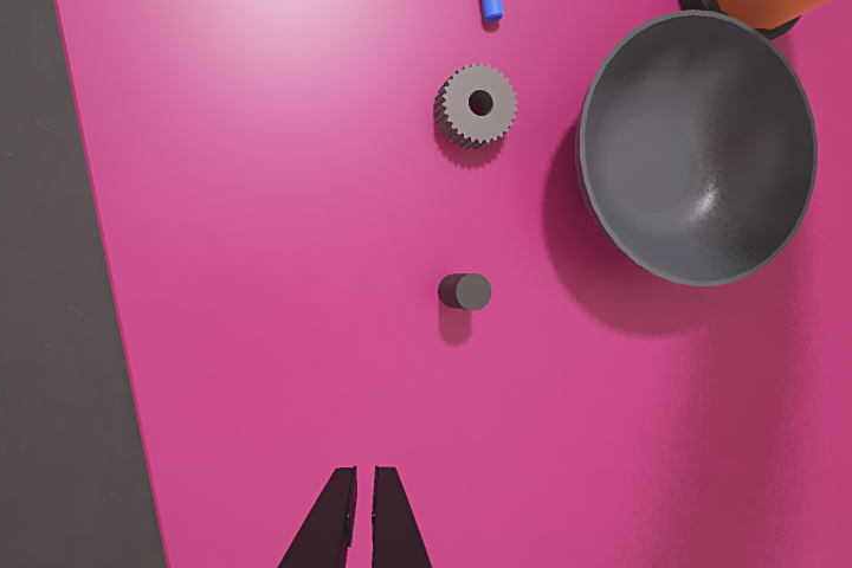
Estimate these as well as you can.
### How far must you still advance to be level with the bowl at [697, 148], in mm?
about 260 millimetres

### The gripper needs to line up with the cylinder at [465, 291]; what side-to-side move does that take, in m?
right 0.045 metres

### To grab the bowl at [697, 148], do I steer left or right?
right

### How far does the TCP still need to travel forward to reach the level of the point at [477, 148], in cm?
about 22.6 centimetres

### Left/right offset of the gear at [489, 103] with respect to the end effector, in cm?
right 6.1 centimetres

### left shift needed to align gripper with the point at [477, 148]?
nope

